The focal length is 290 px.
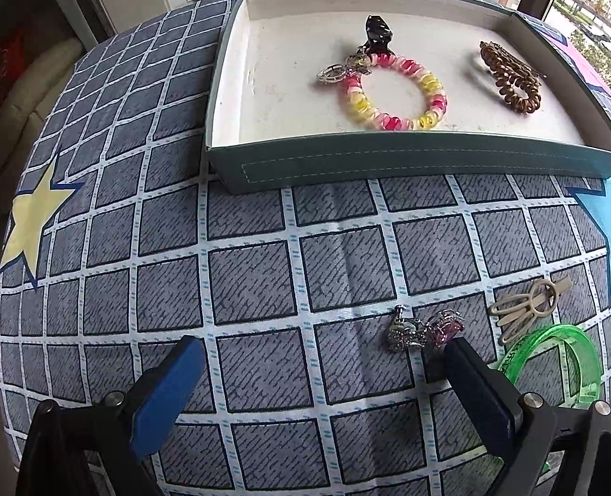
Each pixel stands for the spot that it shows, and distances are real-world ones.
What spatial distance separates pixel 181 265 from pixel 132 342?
0.156ft

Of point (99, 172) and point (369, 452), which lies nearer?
point (369, 452)

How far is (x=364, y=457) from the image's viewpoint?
0.094 m

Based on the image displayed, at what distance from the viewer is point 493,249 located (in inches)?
4.73

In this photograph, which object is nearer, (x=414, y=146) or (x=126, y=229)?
(x=414, y=146)

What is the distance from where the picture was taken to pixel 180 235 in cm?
13.5

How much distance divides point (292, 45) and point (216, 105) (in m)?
0.113

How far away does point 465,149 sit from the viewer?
11.3 cm

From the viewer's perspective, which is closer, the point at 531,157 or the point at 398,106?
the point at 531,157

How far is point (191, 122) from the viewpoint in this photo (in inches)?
6.37

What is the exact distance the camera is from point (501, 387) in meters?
0.065

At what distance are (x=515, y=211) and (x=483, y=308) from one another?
6.0 cm

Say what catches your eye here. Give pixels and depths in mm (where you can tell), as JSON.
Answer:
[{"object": "brown coil hair tie", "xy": [512, 78]}, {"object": "sparkly pink brooch", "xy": [421, 332], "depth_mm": 106}, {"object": "beige hair clip", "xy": [528, 305], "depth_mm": 105}, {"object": "teal tray", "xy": [412, 162], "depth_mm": 124}, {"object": "pink-yellow coil bracelet", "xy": [394, 91]}]

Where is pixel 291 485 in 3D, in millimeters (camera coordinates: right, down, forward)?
(-8, 102, 92)

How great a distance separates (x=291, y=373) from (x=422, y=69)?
194 millimetres

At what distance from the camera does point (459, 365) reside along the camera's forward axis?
0.088 m

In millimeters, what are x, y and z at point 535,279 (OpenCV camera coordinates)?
(119, 16, 113)

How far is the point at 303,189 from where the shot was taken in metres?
0.138
